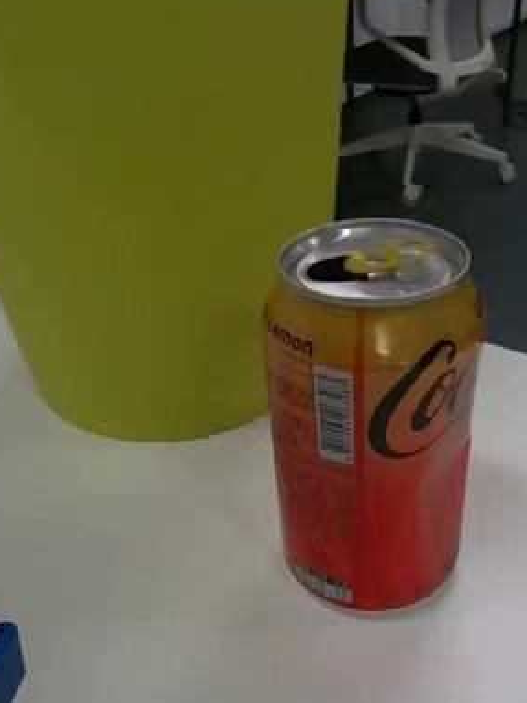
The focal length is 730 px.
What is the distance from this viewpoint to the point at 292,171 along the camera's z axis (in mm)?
300

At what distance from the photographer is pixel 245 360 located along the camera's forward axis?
0.33 meters

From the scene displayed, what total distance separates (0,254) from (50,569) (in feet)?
0.44

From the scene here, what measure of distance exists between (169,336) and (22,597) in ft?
0.40

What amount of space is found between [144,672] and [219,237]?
0.547 ft

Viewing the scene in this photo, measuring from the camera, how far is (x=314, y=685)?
0.22 m

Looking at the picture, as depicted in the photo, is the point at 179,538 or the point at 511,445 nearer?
the point at 179,538

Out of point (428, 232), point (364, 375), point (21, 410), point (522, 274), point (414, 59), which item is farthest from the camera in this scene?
point (414, 59)

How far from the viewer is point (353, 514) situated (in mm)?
220

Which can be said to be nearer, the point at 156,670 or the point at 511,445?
the point at 156,670

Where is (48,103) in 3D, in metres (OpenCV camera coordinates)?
(-0.074, -0.085, 0.260)

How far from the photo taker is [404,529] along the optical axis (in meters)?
0.22

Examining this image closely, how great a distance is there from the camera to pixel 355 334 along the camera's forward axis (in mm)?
191

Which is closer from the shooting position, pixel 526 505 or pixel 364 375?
pixel 364 375

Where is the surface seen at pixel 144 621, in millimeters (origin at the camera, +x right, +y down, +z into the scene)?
(-43, 98, 254)

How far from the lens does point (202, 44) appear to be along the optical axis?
0.25 m

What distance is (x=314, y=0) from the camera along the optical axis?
0.888 ft

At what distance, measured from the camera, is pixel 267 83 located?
0.27 metres

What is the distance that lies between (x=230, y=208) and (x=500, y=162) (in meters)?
2.83

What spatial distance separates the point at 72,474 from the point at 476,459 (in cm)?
18.3

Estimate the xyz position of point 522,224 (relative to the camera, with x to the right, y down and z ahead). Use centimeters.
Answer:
(85.9, -41.7, 241.4)

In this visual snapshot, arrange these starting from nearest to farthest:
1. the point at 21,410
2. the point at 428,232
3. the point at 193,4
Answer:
the point at 428,232 < the point at 193,4 < the point at 21,410

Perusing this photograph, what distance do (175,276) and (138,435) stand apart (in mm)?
87
